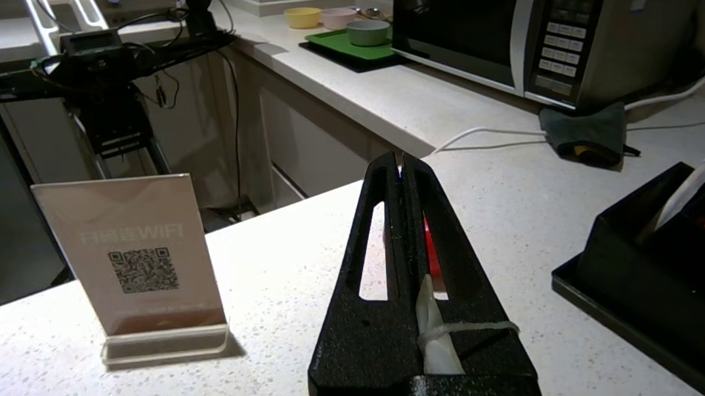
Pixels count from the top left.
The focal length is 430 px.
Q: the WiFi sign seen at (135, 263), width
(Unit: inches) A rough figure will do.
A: About 4in
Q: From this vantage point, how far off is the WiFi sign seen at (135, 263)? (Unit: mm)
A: About 324mm
